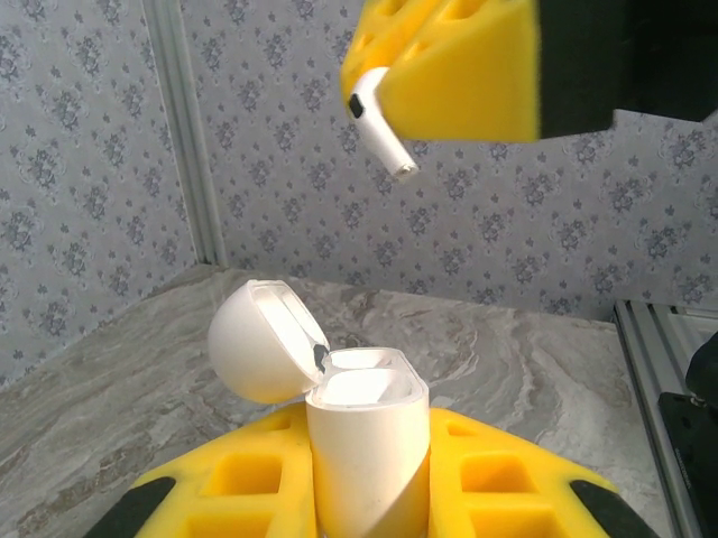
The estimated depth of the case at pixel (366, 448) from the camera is 7 centimetres.
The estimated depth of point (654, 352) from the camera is 55 centimetres.
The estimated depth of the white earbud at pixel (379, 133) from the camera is 9 centimetres.
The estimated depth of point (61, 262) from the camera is 61 centimetres.
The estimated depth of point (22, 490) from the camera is 40 centimetres.
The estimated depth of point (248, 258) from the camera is 89 centimetres.
